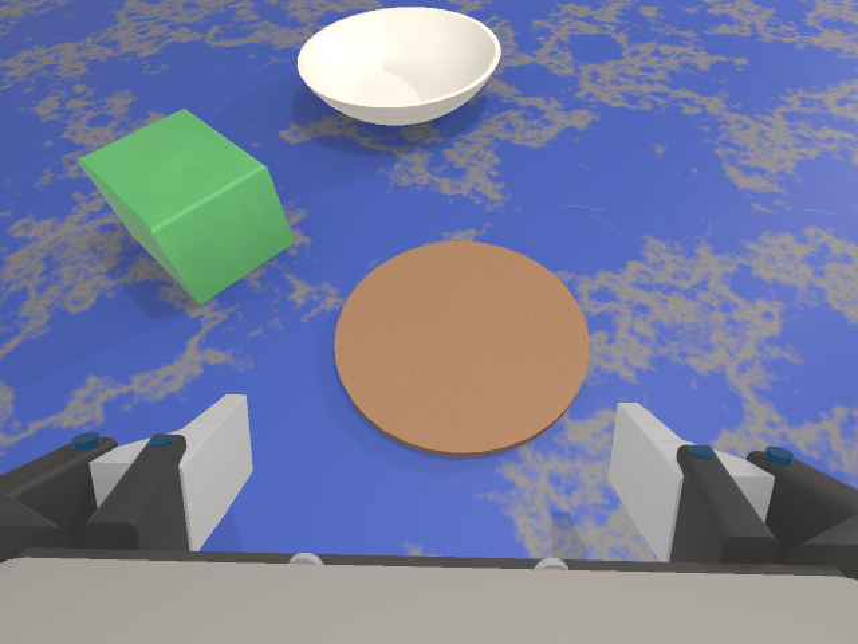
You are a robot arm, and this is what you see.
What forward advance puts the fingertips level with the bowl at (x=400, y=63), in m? 0.236 m
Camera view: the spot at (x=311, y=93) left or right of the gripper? left
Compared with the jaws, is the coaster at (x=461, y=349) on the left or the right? right
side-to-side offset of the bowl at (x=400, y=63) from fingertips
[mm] left: 22 mm
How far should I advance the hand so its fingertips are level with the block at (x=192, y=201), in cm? 7.4 cm
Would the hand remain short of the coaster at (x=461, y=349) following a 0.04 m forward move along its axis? yes
